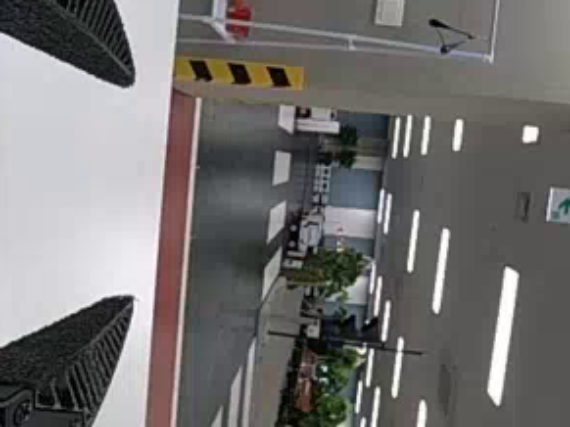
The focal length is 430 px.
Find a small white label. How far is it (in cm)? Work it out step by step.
Pixel: (569, 198)
Opposite edges: (565, 222), (568, 188)
Size in pixels = √((568 - 565)² + (222 - 188)²) = 34 px
True size ≈ 21.7 cm
Depth = focal length · true size / size in pixels = 430 · 21.7 / 34 = 274.4 cm
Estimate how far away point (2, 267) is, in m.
0.27
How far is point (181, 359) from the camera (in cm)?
309.5
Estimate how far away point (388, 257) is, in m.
9.48
